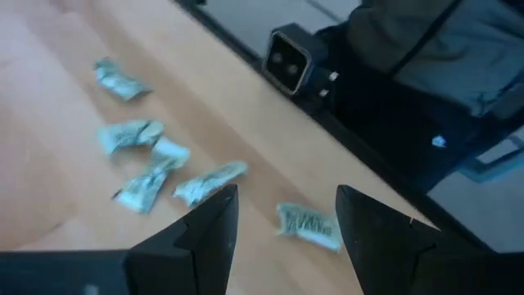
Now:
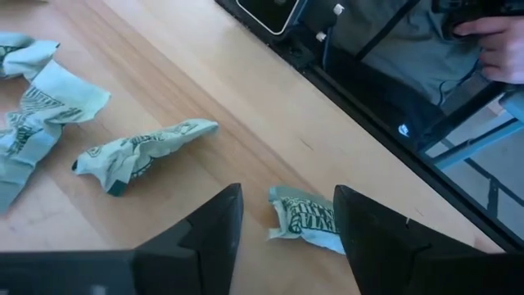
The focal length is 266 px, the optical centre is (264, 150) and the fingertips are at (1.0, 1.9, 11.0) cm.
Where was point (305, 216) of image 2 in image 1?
[299, 222]
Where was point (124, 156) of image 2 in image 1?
[198, 187]
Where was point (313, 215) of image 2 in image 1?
[304, 221]
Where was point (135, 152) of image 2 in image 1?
[204, 184]
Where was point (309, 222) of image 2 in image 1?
[300, 225]
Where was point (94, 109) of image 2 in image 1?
[183, 160]
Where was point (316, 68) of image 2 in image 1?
[325, 112]
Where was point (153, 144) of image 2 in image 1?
[213, 179]
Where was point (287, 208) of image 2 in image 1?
[289, 216]
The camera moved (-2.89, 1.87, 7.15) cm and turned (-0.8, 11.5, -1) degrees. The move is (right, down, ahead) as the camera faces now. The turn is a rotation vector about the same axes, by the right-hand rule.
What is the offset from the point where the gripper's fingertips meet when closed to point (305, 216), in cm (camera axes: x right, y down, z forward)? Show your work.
Match in image 1: (299, 222)
Lens distortion: small
Without the rotation = (299, 222) rotated by (0.8, -11.5, 1) degrees = (244, 218)
Disparity in x = 244 - 305 = -61 px
Pixels from centre = 244 - 264 = -20 px
Depth = (focal length * move right - pixels from centre * move ahead) / disparity = (266 * (-2.89) - (-20) * 7.15) / (-61) = (-768.74 - (-143)) / (-61) = -625.74 / (-61) = 10.3 cm
Right of the camera = (x - centre x) * depth / focal length = (305 - 264) * 10.3 / 266 = 1.6 cm
Down from the camera = (y - centre y) * depth / focal length = (216 - 150) * 10.3 / 266 = 2.6 cm
Offset = (right, down, depth) - fingertips = (1.6, 2.6, 10.3) - (1.0, 1.9, 11.0) = (0.6, 0.7, -0.7) cm
Would closing now pinch that exact spot? yes
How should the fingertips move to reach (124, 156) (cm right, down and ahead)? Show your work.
Match in image 1: (198, 187)
Lens distortion: small
Without the rotation = (198, 187) rotated by (0.8, -11.5, 1) degrees = (137, 184)
Disparity in y = 184 - 156 = 28 px
Pixels from centre = 184 - 150 = 34 px
Depth = (focal length * move down - pixels from centre * move ahead) / disparity = (266 * 1.87 - 34 * 7.15) / 28 = (497.42 - 243.1) / 28 = 254.32 / 28 = 9.1 cm
Right of the camera = (x - centre x) * depth / focal length = (124 - 264) * 9.1 / 266 = -4.8 cm
Down from the camera = (y - centre y) * depth / focal length = (156 - 150) * 9.1 / 266 = 0.2 cm
Offset = (right, down, depth) - fingertips = (-4.8, 0.2, 9.1) - (1.0, 1.9, 11.0) = (-5.8, -1.7, -1.9) cm
Would closing now pinch that exact spot? no
